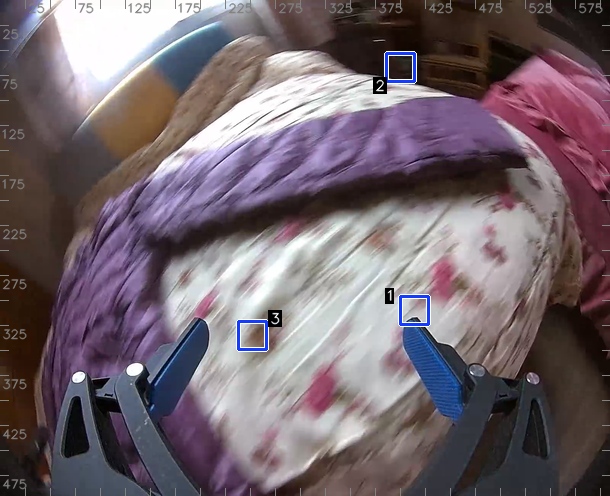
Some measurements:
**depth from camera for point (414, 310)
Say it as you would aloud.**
Thirteen centimetres.

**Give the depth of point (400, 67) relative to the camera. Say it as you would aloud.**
Ninety-nine centimetres.

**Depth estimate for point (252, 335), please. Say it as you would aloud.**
Sixteen centimetres.

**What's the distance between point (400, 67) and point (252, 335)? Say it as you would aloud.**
One hundred sixty centimetres.

